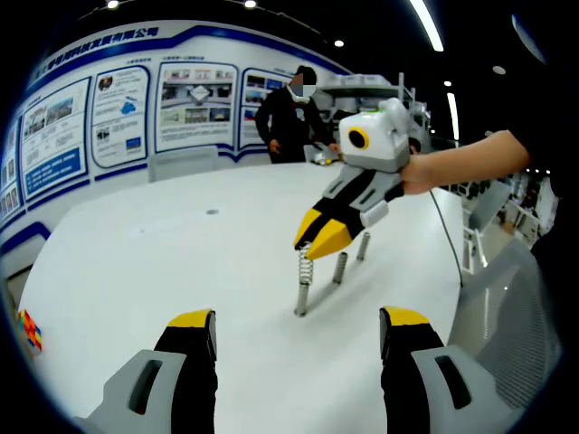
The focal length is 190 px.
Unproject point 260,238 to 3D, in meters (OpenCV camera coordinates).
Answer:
(-0.073, 0.035, 0.406)

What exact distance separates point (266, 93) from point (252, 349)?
103.73 inches

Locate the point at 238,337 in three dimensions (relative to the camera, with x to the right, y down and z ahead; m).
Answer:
(-0.068, 0.140, 0.195)

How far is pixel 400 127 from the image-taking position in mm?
162

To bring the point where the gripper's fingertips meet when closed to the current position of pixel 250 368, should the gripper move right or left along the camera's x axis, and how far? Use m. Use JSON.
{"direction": "left", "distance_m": 0.051}

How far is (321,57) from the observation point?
7.482ft

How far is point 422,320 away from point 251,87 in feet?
8.444

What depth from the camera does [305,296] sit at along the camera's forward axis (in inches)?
8.59

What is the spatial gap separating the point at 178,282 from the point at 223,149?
213.6 cm

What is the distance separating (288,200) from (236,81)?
2043mm

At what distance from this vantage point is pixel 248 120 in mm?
2097

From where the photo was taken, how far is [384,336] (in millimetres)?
83

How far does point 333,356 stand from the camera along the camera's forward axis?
0.180m

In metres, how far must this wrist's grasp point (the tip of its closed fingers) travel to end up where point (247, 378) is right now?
0.123

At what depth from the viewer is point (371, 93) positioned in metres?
2.137

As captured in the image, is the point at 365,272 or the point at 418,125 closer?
the point at 365,272

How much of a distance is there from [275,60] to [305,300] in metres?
2.819

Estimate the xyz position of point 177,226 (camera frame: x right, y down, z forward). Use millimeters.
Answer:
(-292, 12, 418)

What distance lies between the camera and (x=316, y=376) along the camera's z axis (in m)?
0.156

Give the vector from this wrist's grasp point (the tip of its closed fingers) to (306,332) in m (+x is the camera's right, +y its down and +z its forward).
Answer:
(0.011, 0.080, 0.096)

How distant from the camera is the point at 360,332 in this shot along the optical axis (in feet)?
0.690

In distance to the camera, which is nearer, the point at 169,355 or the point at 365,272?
the point at 169,355

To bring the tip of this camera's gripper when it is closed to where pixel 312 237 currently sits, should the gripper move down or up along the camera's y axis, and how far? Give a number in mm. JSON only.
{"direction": "up", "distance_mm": 42}

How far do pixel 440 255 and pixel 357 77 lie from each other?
8.997ft

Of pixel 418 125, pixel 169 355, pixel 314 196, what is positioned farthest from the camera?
pixel 418 125

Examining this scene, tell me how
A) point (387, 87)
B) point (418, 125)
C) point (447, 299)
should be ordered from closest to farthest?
point (447, 299) → point (387, 87) → point (418, 125)

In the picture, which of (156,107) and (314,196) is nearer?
(314,196)
